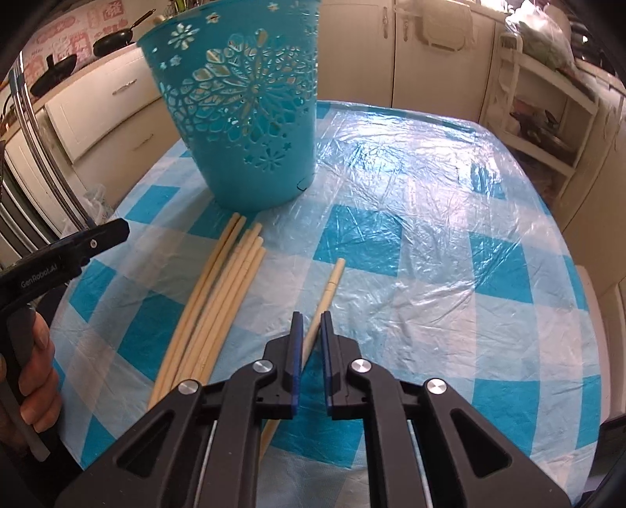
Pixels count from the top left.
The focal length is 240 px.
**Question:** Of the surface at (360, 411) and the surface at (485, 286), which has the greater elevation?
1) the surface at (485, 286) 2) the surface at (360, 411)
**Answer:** 2

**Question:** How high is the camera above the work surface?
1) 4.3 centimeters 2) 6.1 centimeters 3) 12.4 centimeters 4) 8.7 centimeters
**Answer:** 3

